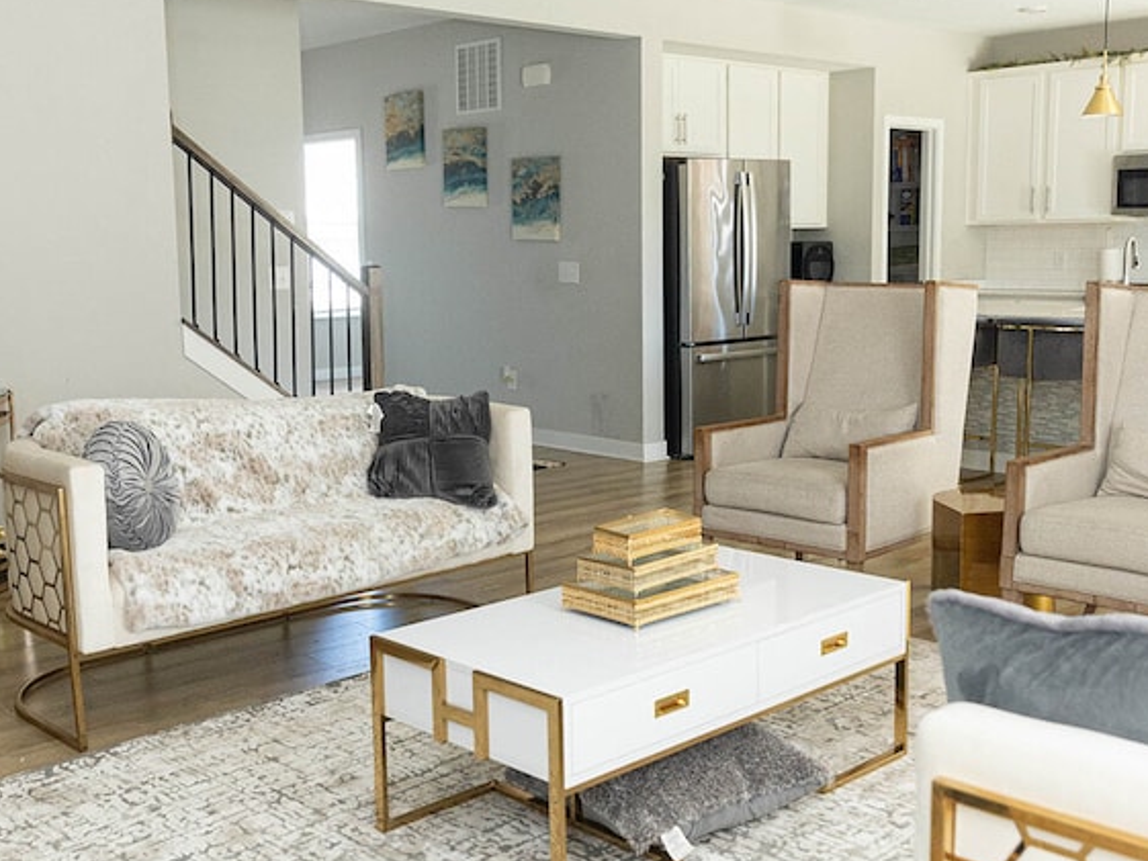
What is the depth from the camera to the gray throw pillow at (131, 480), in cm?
387.3
